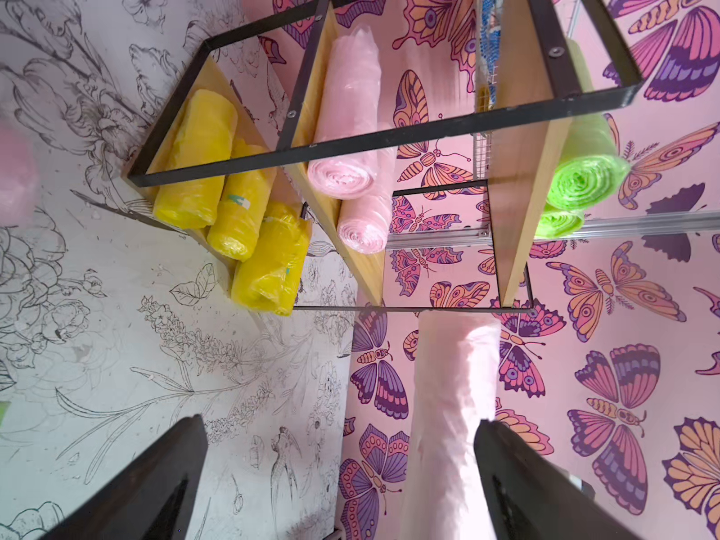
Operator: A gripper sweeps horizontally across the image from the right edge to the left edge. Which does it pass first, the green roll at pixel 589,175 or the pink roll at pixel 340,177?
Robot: the green roll
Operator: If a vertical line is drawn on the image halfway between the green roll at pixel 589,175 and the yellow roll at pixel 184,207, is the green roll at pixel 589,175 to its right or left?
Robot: right
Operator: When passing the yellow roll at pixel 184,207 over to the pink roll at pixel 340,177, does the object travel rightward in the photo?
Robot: yes
